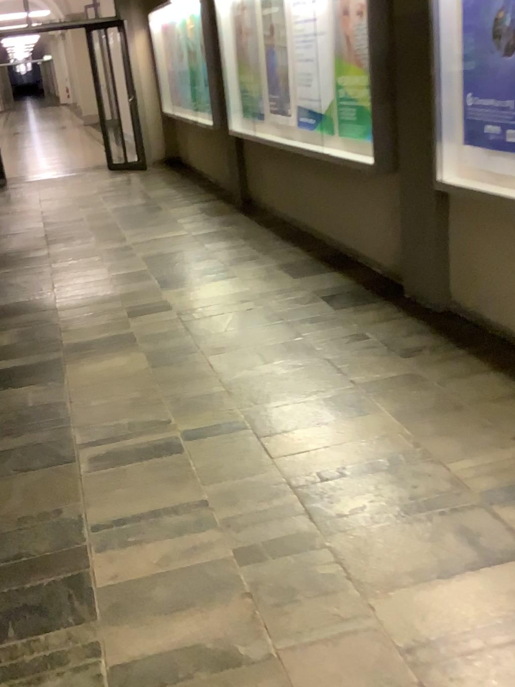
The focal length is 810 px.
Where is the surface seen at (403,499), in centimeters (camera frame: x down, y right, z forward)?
(55, 51, 286)

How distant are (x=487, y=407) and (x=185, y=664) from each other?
6.10 feet

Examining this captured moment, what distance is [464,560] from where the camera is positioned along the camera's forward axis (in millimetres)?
2489

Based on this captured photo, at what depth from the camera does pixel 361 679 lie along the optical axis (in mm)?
2060

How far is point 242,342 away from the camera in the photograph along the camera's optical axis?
15.0 ft

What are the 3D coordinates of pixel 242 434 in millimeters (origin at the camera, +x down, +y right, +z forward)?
(394, -63, 3485)

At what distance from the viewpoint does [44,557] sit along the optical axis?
8.95ft

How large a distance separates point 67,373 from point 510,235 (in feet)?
7.87

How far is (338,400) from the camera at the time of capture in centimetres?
372

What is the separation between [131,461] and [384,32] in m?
2.87

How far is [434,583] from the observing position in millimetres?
2398

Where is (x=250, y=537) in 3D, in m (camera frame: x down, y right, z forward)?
(0.66, -0.02, 2.73)

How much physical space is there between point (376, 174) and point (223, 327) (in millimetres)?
1330

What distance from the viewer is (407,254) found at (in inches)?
191

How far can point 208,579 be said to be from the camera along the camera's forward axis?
2.52 m

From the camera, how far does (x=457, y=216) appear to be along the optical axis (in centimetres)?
448

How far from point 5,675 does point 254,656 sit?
69 cm
